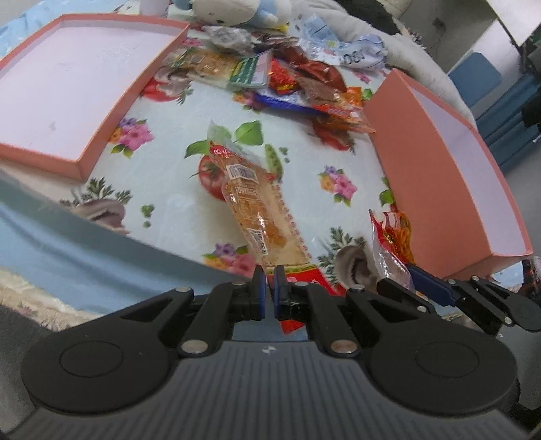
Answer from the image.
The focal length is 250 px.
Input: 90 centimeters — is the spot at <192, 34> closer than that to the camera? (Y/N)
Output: Y
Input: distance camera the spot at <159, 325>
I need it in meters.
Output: Approximately 0.066 meters
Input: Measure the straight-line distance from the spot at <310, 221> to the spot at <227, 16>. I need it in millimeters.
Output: Approximately 420 millimeters
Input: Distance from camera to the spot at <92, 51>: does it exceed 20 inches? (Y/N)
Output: N
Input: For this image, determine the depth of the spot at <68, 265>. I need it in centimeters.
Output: Approximately 16.1 centimeters
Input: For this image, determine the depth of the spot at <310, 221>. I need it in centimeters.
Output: Approximately 27.0 centimeters
